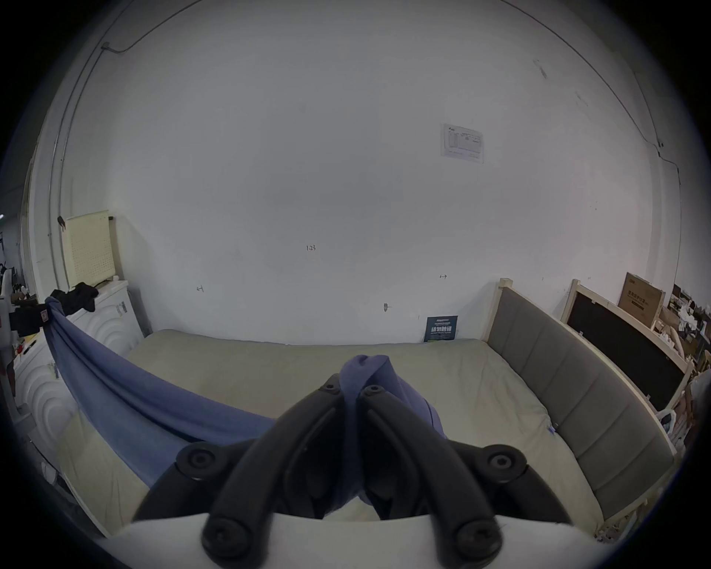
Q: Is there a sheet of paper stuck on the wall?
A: Yes, a sheet of paper is stuck on the wall.
Q: What distance is there between point (232, 300) and point (289, 443)? Measure in mm. Tell me briefly.
A: 1079 millimeters
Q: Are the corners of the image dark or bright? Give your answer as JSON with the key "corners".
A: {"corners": "dark"}
Q: What's farther from the viewpoint: the bed at (269, 368) or point (289, 443)? Answer in a sentence.
A: My answer is the bed at (269, 368).
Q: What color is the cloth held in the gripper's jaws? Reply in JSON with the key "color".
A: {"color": "blue"}
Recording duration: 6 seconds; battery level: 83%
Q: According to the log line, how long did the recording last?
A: 6 seconds
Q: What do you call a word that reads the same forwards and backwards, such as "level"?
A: A palindrome
Q: Compute the norm of the vector from point (485, 246) to the bed at (269, 368). Measure in mm. Tell me briefly.
A: Estimated: 1141 millimeters.
